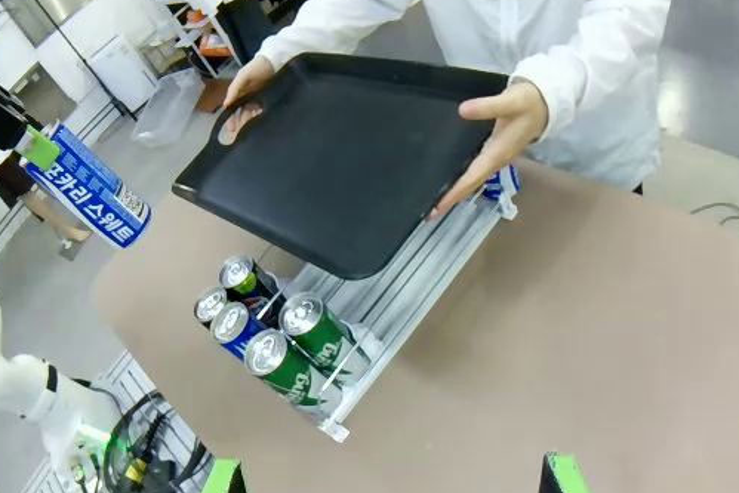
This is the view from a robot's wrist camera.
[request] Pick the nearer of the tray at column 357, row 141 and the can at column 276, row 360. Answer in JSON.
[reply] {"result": "can"}
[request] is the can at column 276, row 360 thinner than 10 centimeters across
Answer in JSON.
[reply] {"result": true}
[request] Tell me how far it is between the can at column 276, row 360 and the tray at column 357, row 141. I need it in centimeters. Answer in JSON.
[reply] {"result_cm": 26.7}
